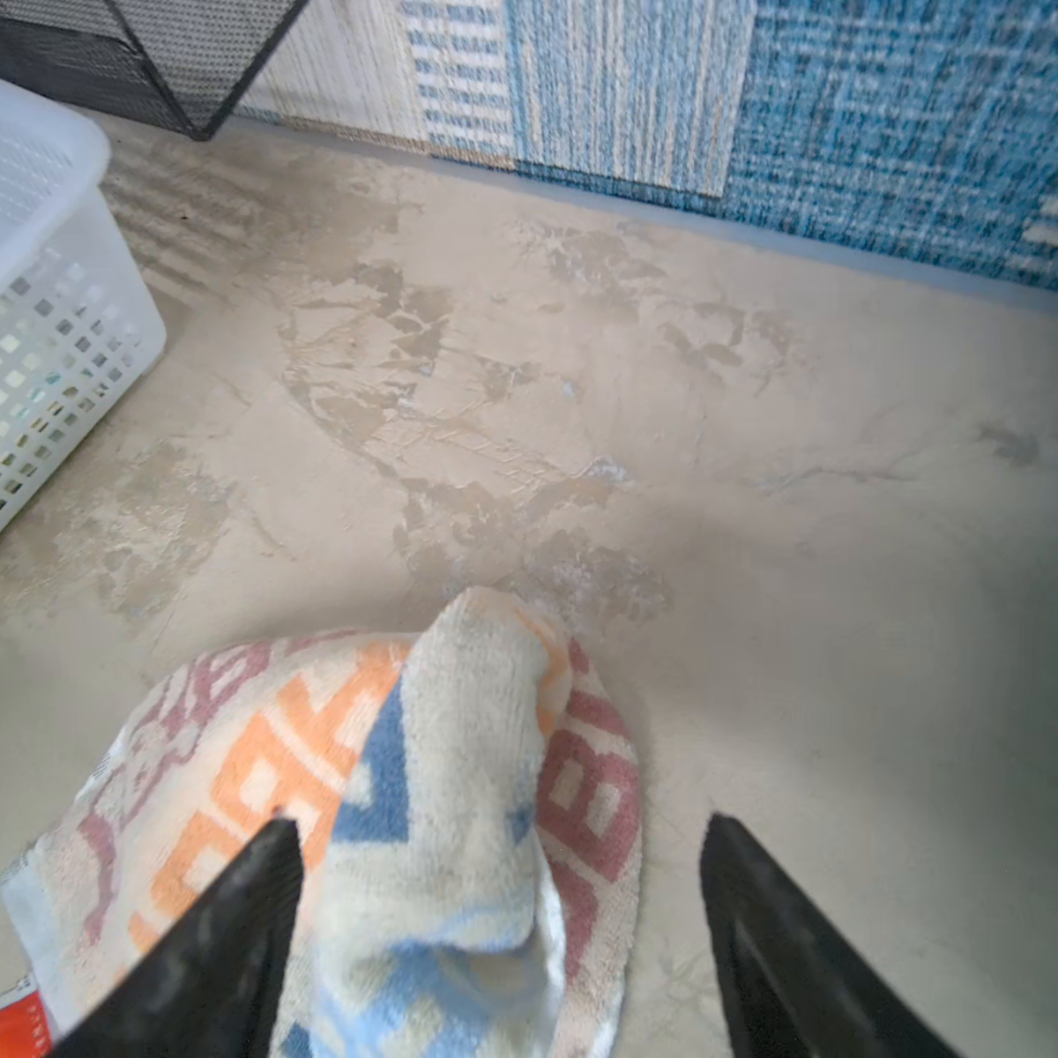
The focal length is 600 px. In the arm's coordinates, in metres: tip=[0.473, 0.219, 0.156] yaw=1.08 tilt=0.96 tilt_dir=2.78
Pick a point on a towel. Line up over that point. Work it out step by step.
Towel: pixel (443, 751)
Where the gripper would land: (532, 858)
Error right in the image ≈ -0.018 m
Error up in the image ≈ 0.021 m
Image right, in the arm's axes = (cos(yaw), sin(yaw)) = (cos(1.08), sin(1.08)) = (0.471, 0.882)
Image up, in the arm's axes = (-sin(yaw), cos(yaw)) = (-0.882, 0.471)
Move = error right * image right + error up * image up = -0.018 * (0.471, 0.882) + 0.021 * (-0.882, 0.471) = (-0.027, -0.006) m
New position = tip + move = (0.473, 0.219) + (-0.027, -0.006) = (0.446, 0.213) m
Distance to move = sqrt((-0.027)^2 + (-0.006)^2) = 0.028 m
Lined up to begin with (within 0.02 m)? 0.028 >= 0.02, so no
